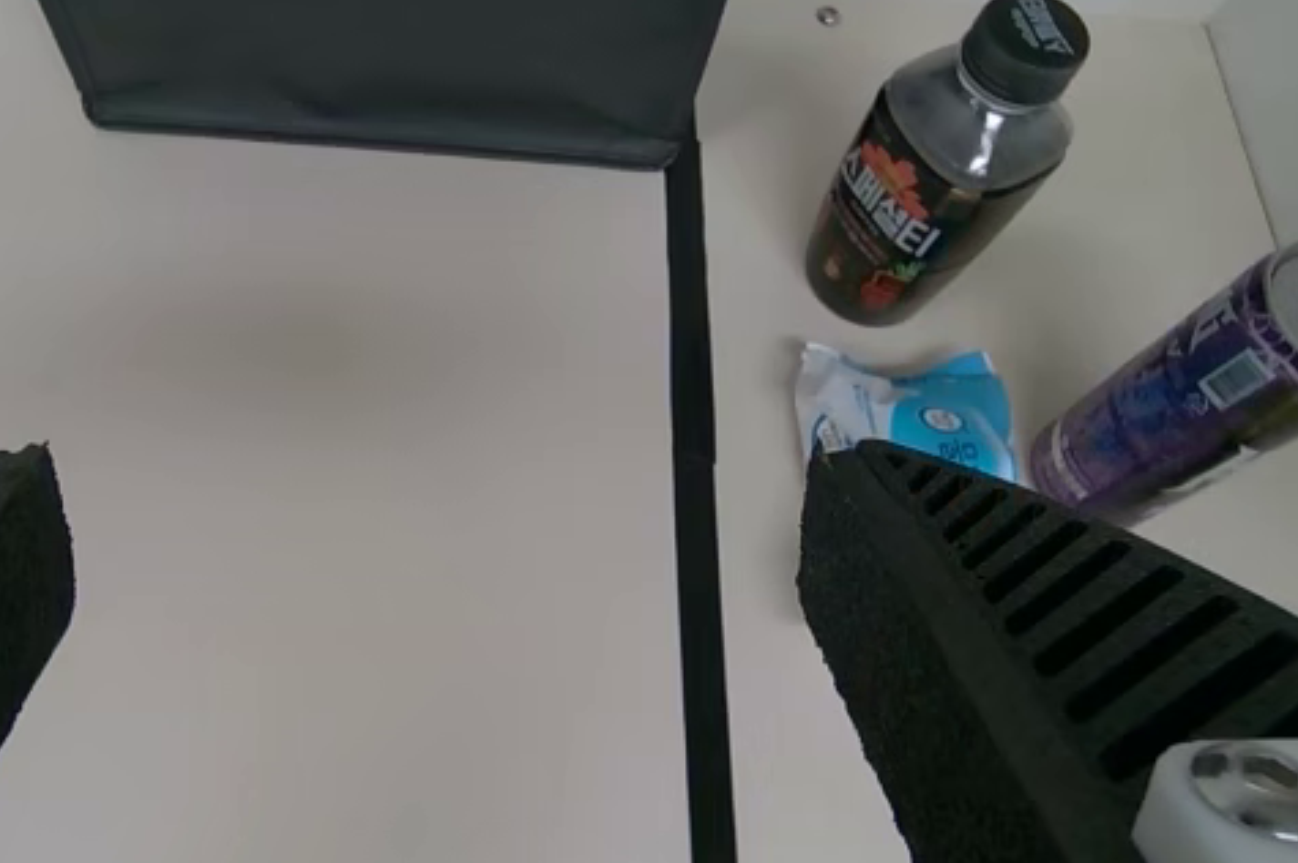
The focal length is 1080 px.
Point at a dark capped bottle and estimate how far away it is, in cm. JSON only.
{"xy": [908, 203], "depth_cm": 42.6}
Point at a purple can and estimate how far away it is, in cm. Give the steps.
Position in the image: (1179, 416)
Edges: (1182, 320), (1253, 456)
Span in pixels = √((1253 - 1182)² + (456 - 320)²) = 153 px
Actual span ≈ 5.5 cm
Depth = focal length × actual span / span in pixels = 1080 × 5.5 / 153 = 38.8 cm
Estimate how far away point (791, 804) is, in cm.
41.5
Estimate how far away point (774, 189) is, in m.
0.54
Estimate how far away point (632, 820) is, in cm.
40.7
